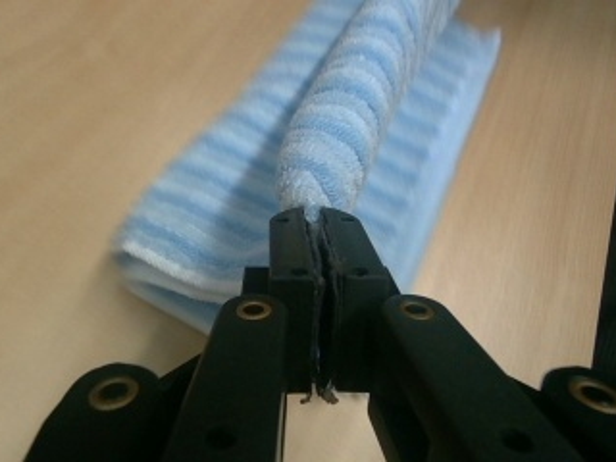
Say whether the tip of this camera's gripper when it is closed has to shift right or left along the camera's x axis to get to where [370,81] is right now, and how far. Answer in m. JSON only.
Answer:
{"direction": "right", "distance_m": 0.029}

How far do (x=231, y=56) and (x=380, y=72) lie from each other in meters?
0.104

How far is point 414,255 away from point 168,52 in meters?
0.188

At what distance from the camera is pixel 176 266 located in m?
0.184

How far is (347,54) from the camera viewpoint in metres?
0.201

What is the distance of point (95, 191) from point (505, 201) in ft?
0.717

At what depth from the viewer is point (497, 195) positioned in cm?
24.0

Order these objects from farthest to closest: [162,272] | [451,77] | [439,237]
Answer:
[451,77]
[439,237]
[162,272]

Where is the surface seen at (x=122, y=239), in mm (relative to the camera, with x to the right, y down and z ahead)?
(-88, 4, 191)

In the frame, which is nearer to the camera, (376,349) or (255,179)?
(376,349)

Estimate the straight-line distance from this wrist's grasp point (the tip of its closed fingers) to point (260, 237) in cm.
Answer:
9.1

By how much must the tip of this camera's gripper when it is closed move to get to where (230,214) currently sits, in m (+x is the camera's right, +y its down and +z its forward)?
(-0.039, -0.016, 0.092)

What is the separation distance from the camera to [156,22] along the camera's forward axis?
25.9 cm

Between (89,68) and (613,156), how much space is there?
31.7 cm

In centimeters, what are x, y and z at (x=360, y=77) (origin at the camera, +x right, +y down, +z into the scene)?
(2.4, -7.0, 19.3)

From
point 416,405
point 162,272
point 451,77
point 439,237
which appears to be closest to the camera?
point 416,405

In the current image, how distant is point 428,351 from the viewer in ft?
0.218

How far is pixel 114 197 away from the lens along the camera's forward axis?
0.203m

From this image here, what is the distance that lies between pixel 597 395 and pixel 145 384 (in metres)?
0.066

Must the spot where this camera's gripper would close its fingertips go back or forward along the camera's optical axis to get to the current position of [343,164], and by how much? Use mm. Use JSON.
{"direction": "forward", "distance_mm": 55}

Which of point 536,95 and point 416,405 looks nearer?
point 416,405

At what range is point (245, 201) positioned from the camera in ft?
0.693

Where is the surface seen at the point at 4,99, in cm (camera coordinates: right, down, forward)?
(-17.0, -7.4, 21.9)

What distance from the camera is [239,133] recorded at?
0.230 meters

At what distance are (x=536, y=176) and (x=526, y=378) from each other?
0.116m

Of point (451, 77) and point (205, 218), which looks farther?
point (451, 77)

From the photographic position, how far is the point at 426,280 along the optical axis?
0.210 metres
